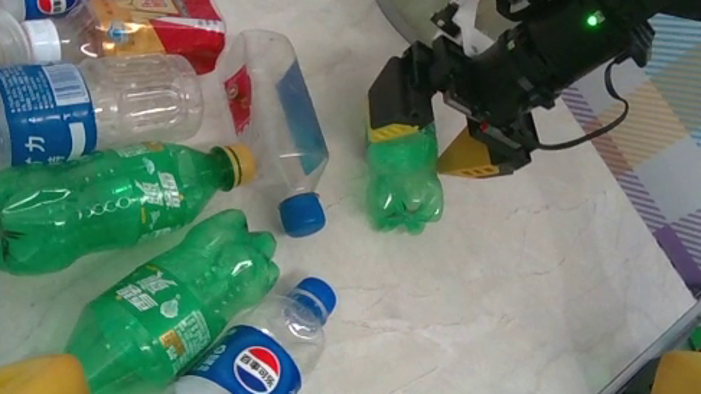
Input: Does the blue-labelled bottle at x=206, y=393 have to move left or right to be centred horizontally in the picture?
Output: Right.
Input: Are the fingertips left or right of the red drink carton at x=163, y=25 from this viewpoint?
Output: Right.
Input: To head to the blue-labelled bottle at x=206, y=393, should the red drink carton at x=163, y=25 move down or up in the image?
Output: Down.
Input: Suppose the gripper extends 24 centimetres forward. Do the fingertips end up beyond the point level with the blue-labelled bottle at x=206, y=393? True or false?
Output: True.
